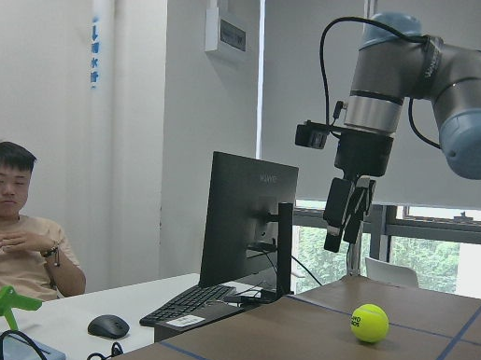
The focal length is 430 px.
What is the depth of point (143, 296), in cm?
138.9
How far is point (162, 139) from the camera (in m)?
2.296
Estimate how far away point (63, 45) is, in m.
2.456
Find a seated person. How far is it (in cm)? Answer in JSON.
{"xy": [9, 232], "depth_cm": 157.9}
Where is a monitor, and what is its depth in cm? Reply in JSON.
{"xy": [247, 218], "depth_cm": 113.1}
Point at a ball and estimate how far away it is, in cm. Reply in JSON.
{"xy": [369, 324], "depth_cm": 77.2}
